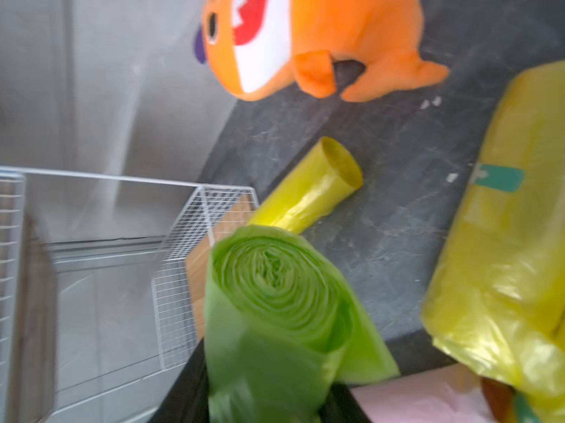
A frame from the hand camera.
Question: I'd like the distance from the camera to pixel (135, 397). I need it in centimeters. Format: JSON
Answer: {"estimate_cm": 50.9}

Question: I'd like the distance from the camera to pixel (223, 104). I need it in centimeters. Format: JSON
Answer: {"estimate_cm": 39.1}

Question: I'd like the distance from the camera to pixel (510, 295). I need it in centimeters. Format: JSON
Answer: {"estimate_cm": 11.6}

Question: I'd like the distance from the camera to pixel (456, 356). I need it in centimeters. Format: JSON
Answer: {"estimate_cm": 13.2}

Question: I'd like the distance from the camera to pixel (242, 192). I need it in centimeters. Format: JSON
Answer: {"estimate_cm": 34.3}

